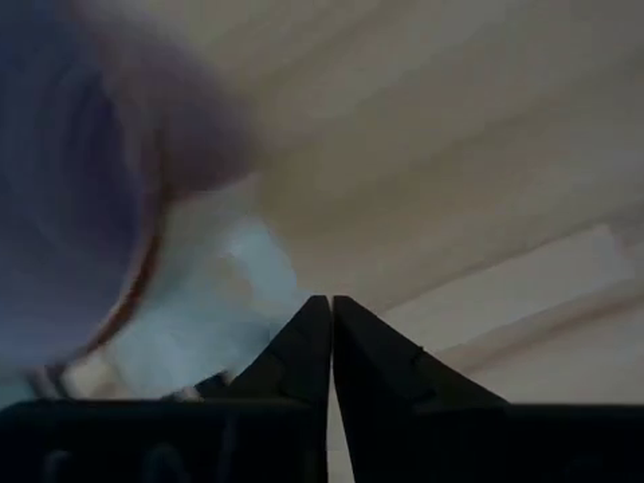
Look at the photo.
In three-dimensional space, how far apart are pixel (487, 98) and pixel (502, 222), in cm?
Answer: Straight line: 16.2 centimetres.
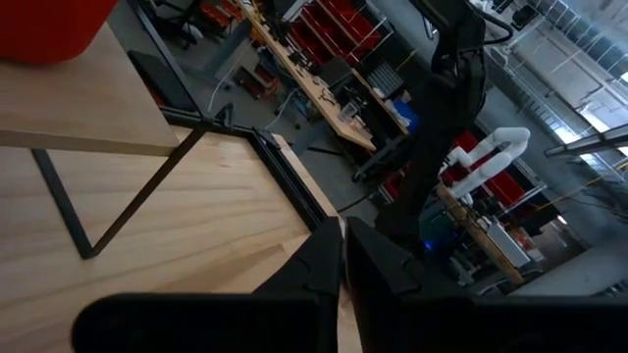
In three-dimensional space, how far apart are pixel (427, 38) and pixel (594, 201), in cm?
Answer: Straight line: 275.9 centimetres.
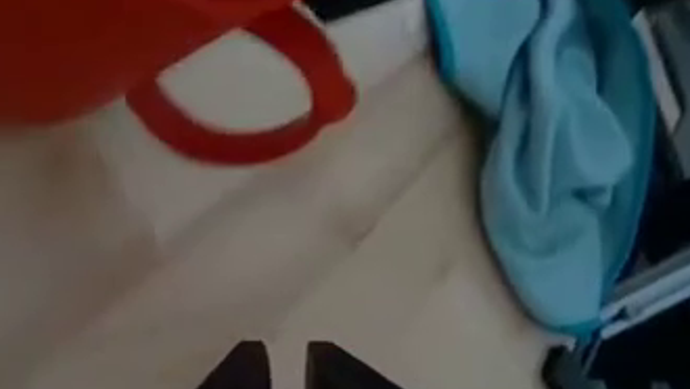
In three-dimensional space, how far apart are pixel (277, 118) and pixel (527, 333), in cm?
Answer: Straight line: 19.5 centimetres.
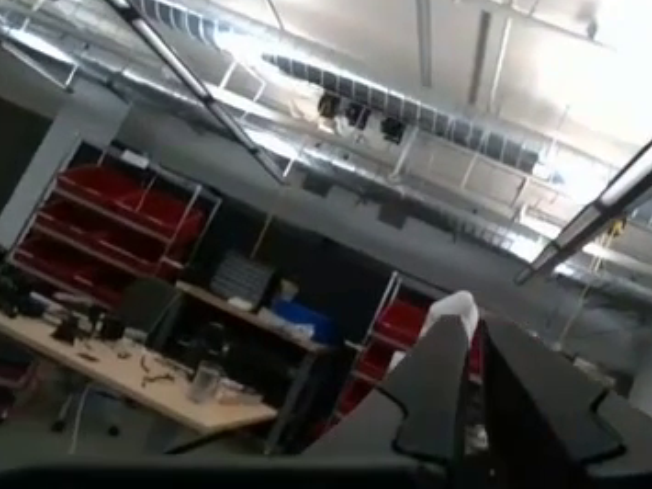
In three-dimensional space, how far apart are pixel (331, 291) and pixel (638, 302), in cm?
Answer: Straight line: 235.3 centimetres.
